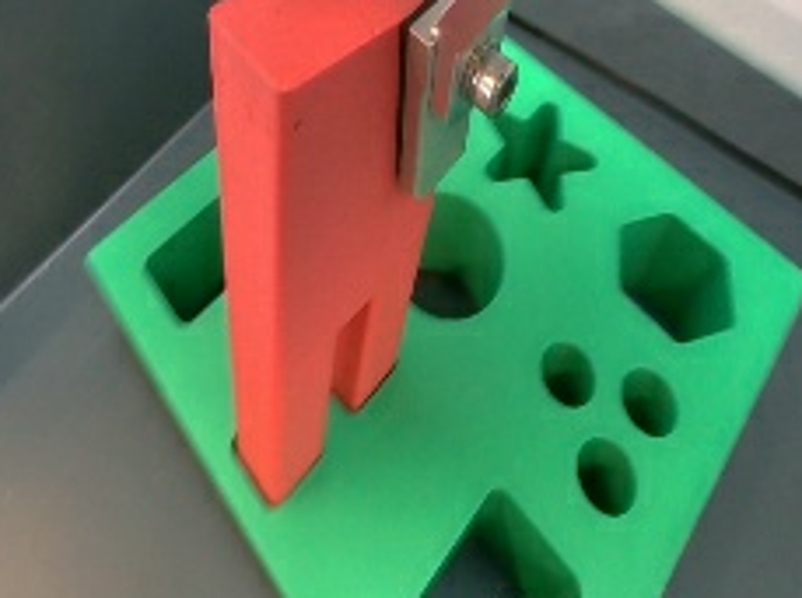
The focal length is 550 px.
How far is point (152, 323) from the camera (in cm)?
22.5
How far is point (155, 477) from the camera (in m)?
0.245
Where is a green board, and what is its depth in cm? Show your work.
Pixel: (597, 337)
Edge pixels: (238, 518), (732, 218)
Span in the image = sqrt((732 - 238)**2 + (518 - 218)**2) = 578 px
True span ~ 24.0 cm
Distance from the camera = focal length * true span / span in the image = 550 * 24.0 / 578 = 22.8 cm
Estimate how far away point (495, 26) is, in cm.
11.7
